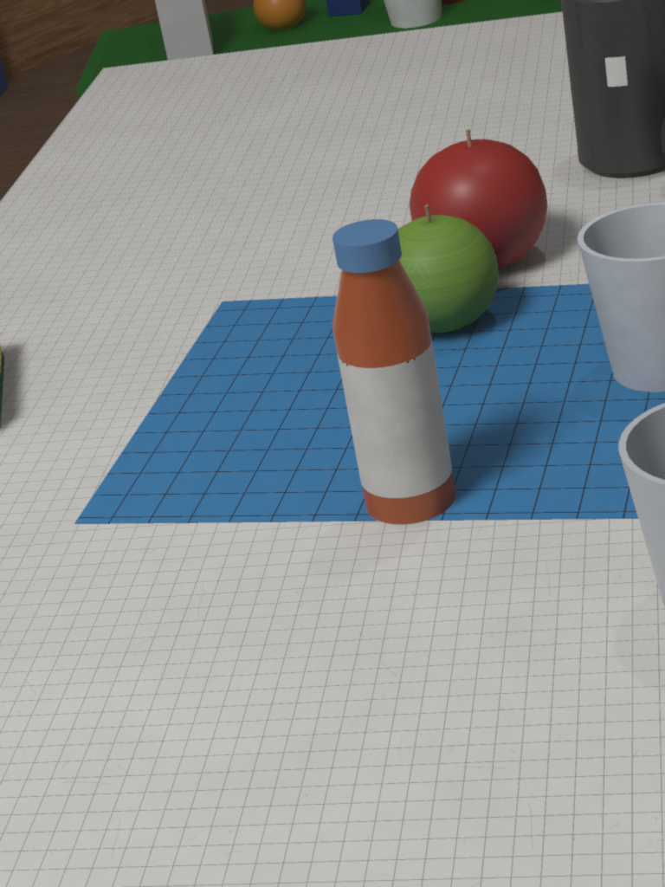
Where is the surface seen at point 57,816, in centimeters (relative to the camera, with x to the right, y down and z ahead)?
(-11.0, 14.9, 72.4)

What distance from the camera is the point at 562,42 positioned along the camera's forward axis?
4.862 feet

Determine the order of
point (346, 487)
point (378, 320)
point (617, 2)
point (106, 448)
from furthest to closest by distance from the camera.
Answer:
point (617, 2) → point (106, 448) → point (346, 487) → point (378, 320)

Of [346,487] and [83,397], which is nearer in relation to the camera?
[346,487]

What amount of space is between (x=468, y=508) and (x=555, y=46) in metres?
0.708

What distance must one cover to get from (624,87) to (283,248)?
24.4cm

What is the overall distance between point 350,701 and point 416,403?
6.11 inches

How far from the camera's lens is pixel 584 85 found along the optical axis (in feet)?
3.882

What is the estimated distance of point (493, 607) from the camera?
0.800m

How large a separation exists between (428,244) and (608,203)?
8.31 inches

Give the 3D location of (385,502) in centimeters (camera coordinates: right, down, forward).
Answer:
(2.5, 2.8, 86.9)

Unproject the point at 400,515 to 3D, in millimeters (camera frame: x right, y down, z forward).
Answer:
(33, 35, 870)

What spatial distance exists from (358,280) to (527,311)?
25.4cm

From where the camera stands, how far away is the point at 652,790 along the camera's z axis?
679mm

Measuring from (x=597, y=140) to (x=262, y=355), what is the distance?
294 millimetres

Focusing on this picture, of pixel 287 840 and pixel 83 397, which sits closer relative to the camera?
pixel 287 840

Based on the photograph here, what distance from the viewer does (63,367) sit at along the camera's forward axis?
1.095 metres

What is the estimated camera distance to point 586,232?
942 mm

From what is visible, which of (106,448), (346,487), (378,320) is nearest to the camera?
(378,320)

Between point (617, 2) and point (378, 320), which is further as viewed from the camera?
point (617, 2)

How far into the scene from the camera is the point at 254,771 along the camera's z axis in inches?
28.68

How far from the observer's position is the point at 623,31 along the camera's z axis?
1.151 metres

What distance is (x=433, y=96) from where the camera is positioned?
1.419 m
